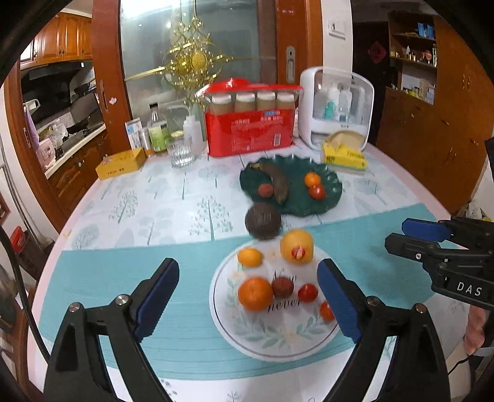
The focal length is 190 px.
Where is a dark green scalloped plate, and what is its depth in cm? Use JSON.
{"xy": [327, 204], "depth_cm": 36.2}
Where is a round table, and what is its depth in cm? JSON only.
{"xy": [130, 198], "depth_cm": 44.3}
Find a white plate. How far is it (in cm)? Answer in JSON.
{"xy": [278, 343], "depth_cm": 19.5}
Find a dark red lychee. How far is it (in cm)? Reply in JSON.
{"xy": [282, 287], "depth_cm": 23.3}
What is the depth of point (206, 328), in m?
0.214
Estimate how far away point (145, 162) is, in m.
0.605
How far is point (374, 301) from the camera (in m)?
0.065
